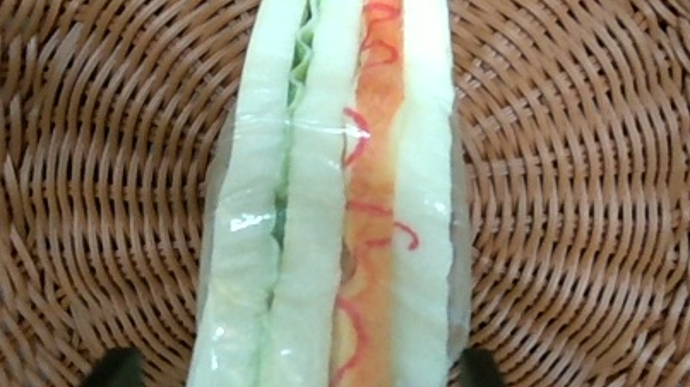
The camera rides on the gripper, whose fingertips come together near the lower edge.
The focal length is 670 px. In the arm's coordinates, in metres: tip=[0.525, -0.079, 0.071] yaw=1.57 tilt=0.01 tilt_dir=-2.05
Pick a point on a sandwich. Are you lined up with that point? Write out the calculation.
Sandwich: pixel (334, 254)
Where the gripper would land: (304, 370)
Gap right in the image ≈ 0.008 m
Gap up in the image ≈ 0.037 m
Image right, in the arm's axes = (cos(yaw), sin(yaw)) = (cos(1.57), sin(1.57)) = (0.001, 1.000)
Image up, in the arm's axes = (-sin(yaw), cos(yaw)) = (-1.000, 0.001)
Move = gap right * image right + gap up * image up = 0.008 * (0.001, 1.000) + 0.037 * (-1.000, 0.001) = (-0.037, 0.008) m
Goal = tip + move = (0.525, -0.079) + (-0.037, 0.008) = (0.488, -0.071) m
Length of the move = sqrt((-0.037)^2 + 0.008^2) = 0.038 m
Lined up (within 0.02 m)? 0.038 >= 0.02, so no
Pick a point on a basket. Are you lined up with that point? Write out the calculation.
Basket: pixel (9, 81)
Where the gripper would land: (304, 370)
Gap right in the image ≈ -0.095 m
Gap up in the image ≈ 0.069 m
Image right, in the arm's axes = (cos(yaw), sin(yaw)) = (cos(1.57), sin(1.57)) = (0.001, 1.000)
Image up, in the arm's axes = (-sin(yaw), cos(yaw)) = (-1.000, 0.001)
Move = gap right * image right + gap up * image up = -0.095 * (0.001, 1.000) + 0.069 * (-1.000, 0.001) = (-0.069, -0.095) m
Goal = tip + move = (0.525, -0.079) + (-0.069, -0.095) = (0.456, -0.174) m
Length of the move = sqrt((-0.069)^2 + (-0.095)^2) = 0.117 m
Lined up (within 0.02 m)? 0.117 >= 0.02, so no
